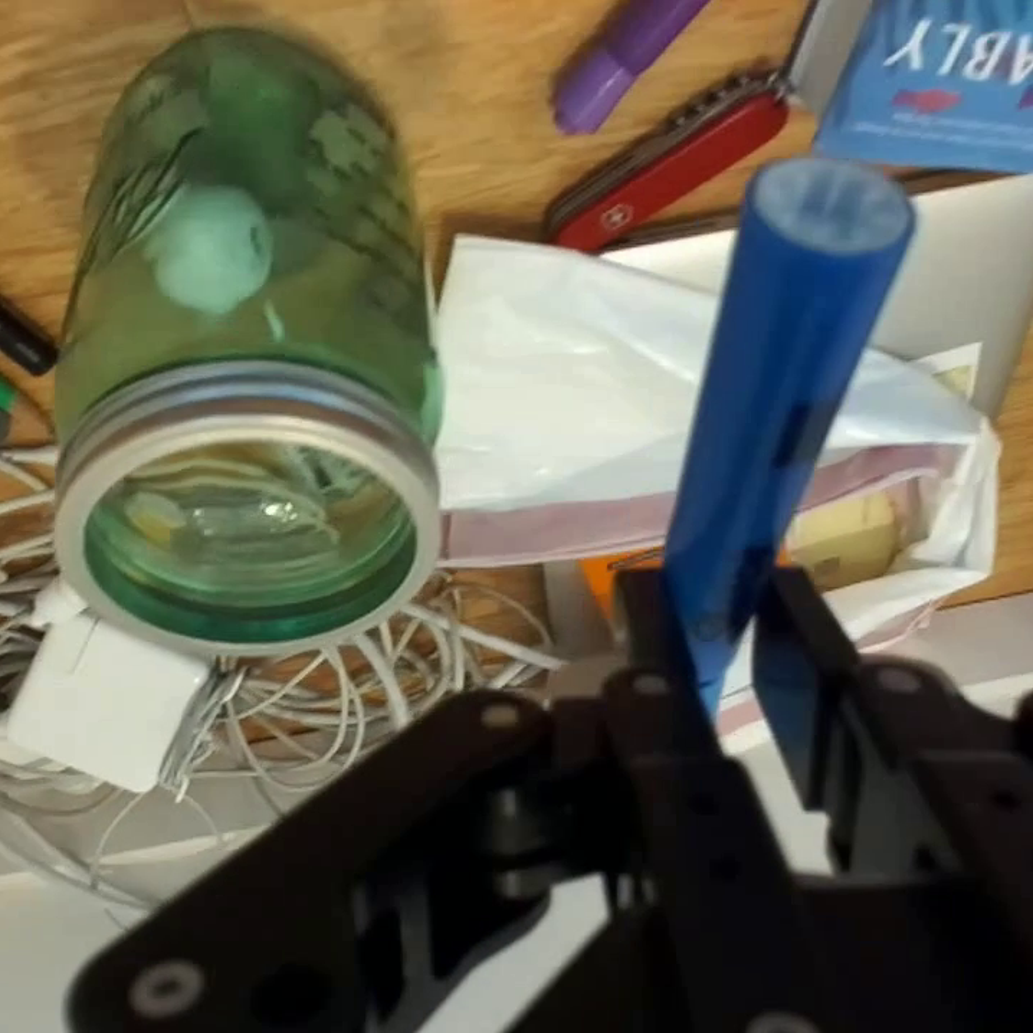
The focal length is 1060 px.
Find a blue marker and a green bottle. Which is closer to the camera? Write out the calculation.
Blue marker: pixel (825, 217), depth ~ 11.0 cm
Green bottle: pixel (249, 369), depth ~ 21.7 cm
Compare the depths: 11.0 < 21.7
Closer to the camera: blue marker
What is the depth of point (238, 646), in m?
0.268
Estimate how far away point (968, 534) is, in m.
0.496
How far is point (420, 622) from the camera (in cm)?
50.2
